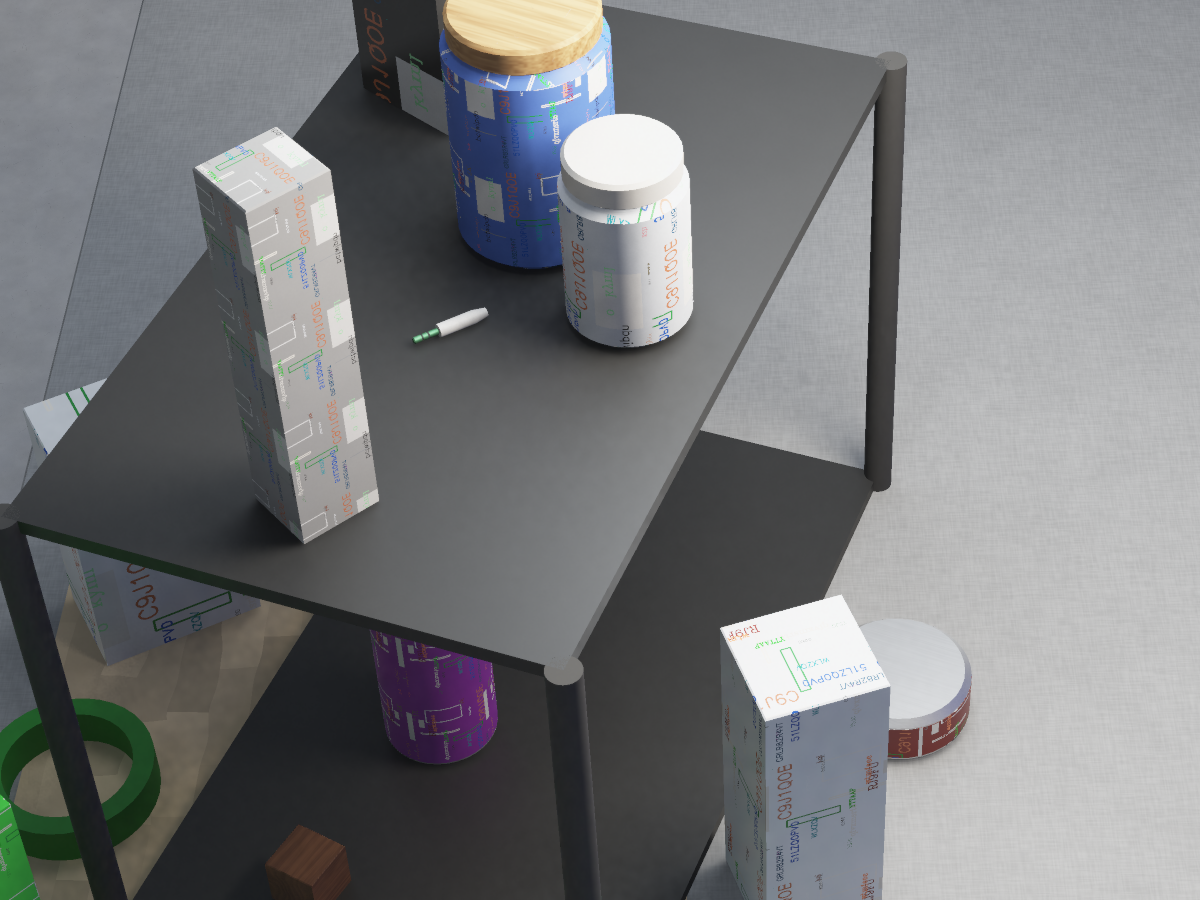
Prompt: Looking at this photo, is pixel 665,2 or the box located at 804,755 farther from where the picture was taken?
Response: Pixel 665,2

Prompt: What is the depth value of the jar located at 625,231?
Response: About 1.28 m

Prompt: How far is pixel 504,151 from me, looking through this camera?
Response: About 1.32 m

